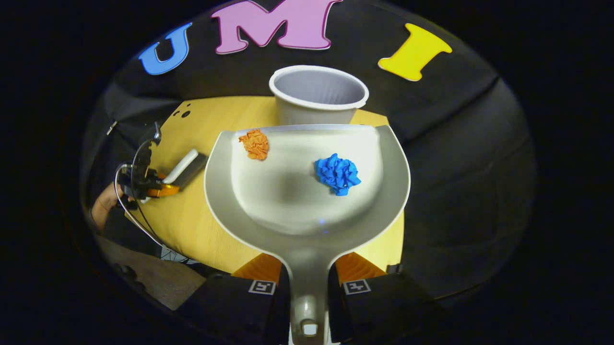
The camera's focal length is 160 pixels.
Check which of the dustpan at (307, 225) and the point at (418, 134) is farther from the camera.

The point at (418, 134), by depth.

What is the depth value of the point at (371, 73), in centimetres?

Roughly 37.2 cm.

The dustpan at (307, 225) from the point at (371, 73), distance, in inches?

My estimate is 21.4 in.

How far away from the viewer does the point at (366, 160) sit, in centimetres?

Looks like 17.5 cm.

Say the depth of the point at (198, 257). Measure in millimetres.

Estimated at 306 mm.

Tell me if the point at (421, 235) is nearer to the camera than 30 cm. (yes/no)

No.

